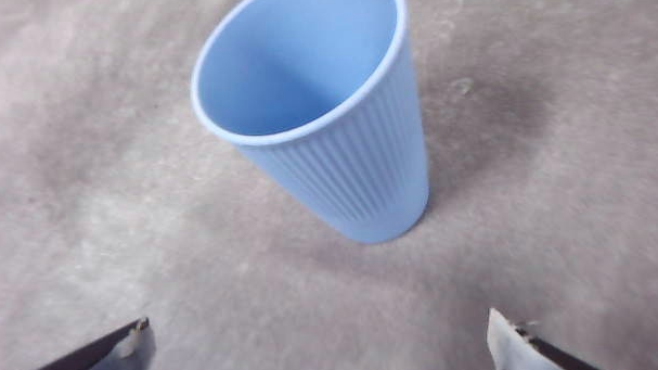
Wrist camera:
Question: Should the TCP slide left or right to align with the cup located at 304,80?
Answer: To grasp the cup located at 304,80, the jaws have to slide left.

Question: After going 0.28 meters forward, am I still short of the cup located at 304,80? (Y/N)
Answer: N

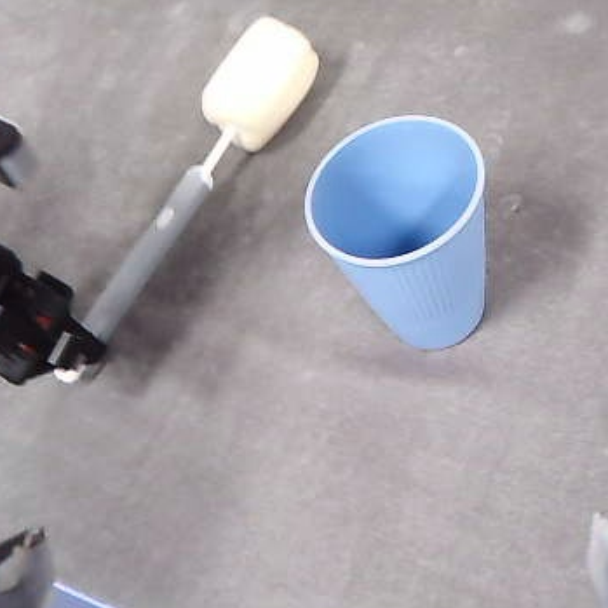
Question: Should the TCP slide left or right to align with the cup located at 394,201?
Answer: To grasp the cup located at 394,201, the jaws have to slide right.

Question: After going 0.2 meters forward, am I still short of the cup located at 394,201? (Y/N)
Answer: Y

